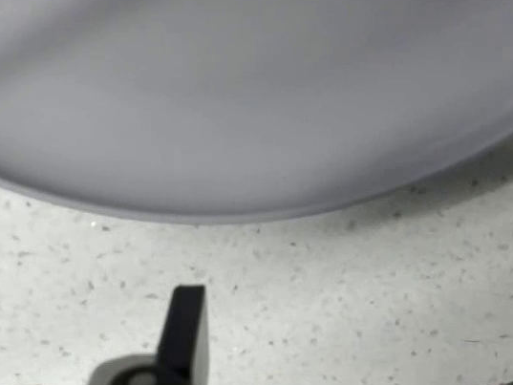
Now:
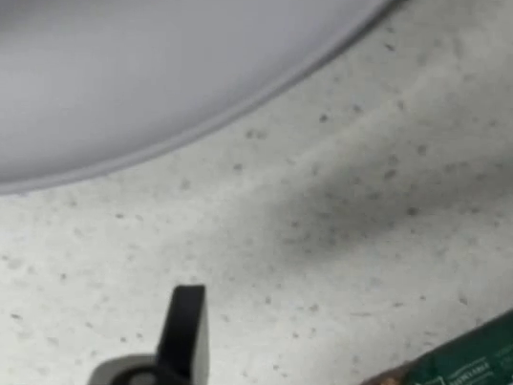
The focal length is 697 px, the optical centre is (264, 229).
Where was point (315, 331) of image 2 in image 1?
[431, 351]
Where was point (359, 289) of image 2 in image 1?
[474, 321]
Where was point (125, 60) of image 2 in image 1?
[334, 128]
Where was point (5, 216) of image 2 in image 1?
[201, 236]
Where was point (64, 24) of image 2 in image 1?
[291, 97]
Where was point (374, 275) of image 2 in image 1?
[489, 310]
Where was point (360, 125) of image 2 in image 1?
[503, 190]
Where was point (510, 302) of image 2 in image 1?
out of view
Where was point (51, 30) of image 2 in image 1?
[280, 100]
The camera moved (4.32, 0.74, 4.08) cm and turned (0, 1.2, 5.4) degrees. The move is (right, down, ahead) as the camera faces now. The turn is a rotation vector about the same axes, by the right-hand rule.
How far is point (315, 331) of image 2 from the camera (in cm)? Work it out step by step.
In image 1: (431, 351)
Lens distortion: small
Without the rotation = (431, 351) rotated by (0, -1.2, -5.4) degrees = (426, 335)
Disparity in x = 426 - 315 = 111 px
Pixels from centre = 426 - 264 = 162 px
Depth = (focal length * move right - pixels from centre * move ahead) / disparity = (697 * 4.32 - 162 * 4.08) / 111 = (3011.04 - 660.96) / 111 = 2350.08 / 111 = 21.2 cm
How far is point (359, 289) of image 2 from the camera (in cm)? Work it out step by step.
In image 1: (474, 321)
Lens distortion: small
Without the rotation = (474, 321) rotated by (0, -1.2, -5.4) degrees = (466, 301)
Disparity in x = 466 - 359 = 107 px
Pixels from centre = 466 - 264 = 202 px
Depth = (focal length * move right - pixels from centre * move ahead) / disparity = (697 * 4.32 - 202 * 4.08) / 107 = (3011.04 - 824.16) / 107 = 2186.88 / 107 = 20.4 cm
